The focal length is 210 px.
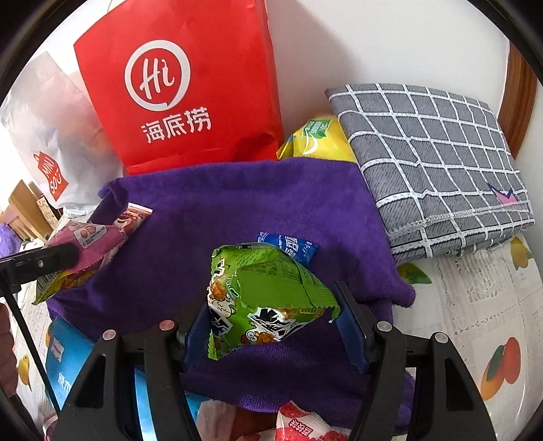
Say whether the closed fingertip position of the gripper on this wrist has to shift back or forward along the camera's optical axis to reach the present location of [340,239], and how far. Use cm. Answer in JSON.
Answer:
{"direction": "forward", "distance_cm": 3.2}

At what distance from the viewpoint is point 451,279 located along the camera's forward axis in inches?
5.43

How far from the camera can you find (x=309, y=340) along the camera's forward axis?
125mm

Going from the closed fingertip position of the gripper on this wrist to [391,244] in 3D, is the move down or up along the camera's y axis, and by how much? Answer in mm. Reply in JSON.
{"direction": "up", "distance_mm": 26}

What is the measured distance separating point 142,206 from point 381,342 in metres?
0.28

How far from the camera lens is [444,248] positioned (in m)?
0.13

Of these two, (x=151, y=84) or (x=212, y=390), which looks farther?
(x=151, y=84)

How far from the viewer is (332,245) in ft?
0.54

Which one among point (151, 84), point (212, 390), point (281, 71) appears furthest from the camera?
point (281, 71)

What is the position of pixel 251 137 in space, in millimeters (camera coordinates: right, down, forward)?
(-26, -99, 206)

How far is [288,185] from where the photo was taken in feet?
0.68

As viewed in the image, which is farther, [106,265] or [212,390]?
[106,265]

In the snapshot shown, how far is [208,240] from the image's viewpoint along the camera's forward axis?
0.19 metres

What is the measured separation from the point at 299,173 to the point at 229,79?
11.7 centimetres

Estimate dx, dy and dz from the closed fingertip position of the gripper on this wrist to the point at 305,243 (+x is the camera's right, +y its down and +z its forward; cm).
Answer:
(2.3, -2.6, 3.9)

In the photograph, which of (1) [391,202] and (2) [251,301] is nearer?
(2) [251,301]

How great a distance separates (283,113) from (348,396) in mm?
328

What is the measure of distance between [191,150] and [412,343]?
0.851ft

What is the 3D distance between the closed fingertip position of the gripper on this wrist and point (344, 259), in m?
0.06

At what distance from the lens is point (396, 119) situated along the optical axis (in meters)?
0.20

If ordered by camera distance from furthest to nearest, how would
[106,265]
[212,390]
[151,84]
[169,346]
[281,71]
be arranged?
[281,71] > [106,265] > [151,84] > [212,390] > [169,346]

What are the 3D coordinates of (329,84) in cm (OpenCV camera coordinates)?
(7.6, -20.6, 23.7)

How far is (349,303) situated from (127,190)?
1.009 ft

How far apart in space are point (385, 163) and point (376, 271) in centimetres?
10.5

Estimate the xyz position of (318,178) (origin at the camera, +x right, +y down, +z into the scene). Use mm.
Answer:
(41, -50, 196)

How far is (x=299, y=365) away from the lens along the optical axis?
0.11 metres

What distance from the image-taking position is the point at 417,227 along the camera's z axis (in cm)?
13.8
